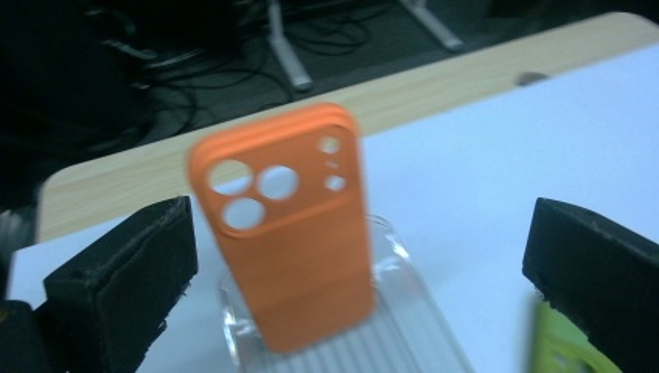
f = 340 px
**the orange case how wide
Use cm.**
7.1

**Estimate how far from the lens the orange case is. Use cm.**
17.3

